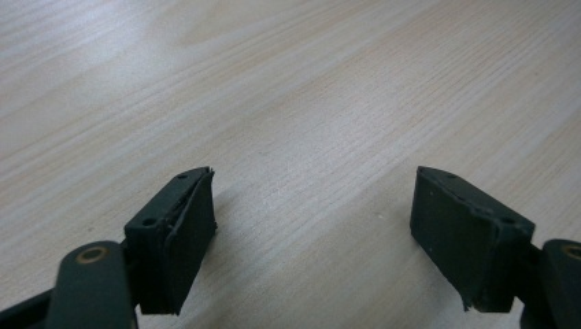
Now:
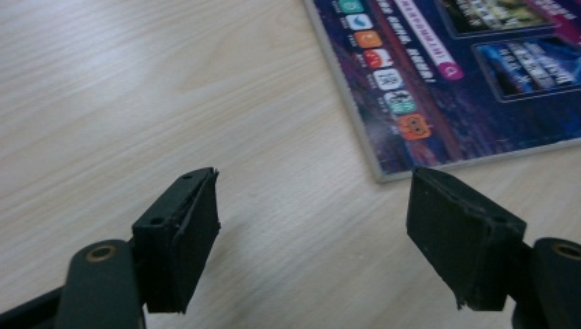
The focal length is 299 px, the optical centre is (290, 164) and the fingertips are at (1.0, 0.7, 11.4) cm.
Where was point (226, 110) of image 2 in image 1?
[233, 64]
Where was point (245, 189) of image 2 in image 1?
[255, 147]
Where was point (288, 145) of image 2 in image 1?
[300, 101]
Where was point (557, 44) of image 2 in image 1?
out of view
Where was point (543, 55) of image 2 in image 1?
out of view
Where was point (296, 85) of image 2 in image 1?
[308, 37]
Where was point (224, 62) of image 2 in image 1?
[229, 13]
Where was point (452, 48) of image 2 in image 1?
out of view
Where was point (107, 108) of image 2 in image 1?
[106, 65]
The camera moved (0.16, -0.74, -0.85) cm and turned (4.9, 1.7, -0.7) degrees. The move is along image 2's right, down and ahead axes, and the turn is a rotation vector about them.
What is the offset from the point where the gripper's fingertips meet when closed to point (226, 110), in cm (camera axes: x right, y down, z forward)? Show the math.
Same point in image 1: (233, 64)
Lens distortion: small
Corrected for the turn = (233, 64) rotated by (-4.9, -1.7, 0.7) degrees = (226, 90)
Shift in y = 90 - 110 = -20 px
Pixels from centre = 90 - 164 = -74 px
Depth = (focal length * move down - pixels from centre * move ahead) / shift = (299 * (-0.74) - (-74) * (-0.85)) / (-20) = (-221.26 - 62.9) / (-20) = -284.16 / (-20) = 14.2 cm
Right of the camera = (x - centre x) * depth / focal length = (226 - 290) * 14.2 / 299 = -3.0 cm
Down from the camera = (y - centre y) * depth / focal length = (110 - 164) * 14.2 / 299 = -2.6 cm
Offset = (right, down, depth) - fingertips = (-3.0, -2.6, 14.2) - (1.0, 0.7, 11.4) = (-4.0, -3.3, 2.8) cm
If I closed now, would that point be between the fingertips? no
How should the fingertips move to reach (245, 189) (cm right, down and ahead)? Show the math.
Same point in image 1: (255, 147)
Lens distortion: small
Corrected for the turn = (255, 147) rotated by (-4.9, -1.7, 0.7) degrees = (246, 172)
Shift in y = 172 - 189 = -17 px
Pixels from centre = 172 - 164 = 8 px
Depth = (focal length * move down - pixels from centre * move ahead) / shift = (299 * (-0.74) - 8 * (-0.85)) / (-17) = (-221.26 - (-6.8)) / (-17) = -214.46 / (-17) = 12.6 cm
Right of the camera = (x - centre x) * depth / focal length = (245 - 290) * 12.6 / 299 = -1.9 cm
Down from the camera = (y - centre y) * depth / focal length = (189 - 164) * 12.6 / 299 = 1.1 cm
Offset = (right, down, depth) - fingertips = (-1.9, 1.1, 12.6) - (1.0, 0.7, 11.4) = (-2.9, 0.4, 1.2) cm
If I closed now, would that point be between the fingertips? maybe
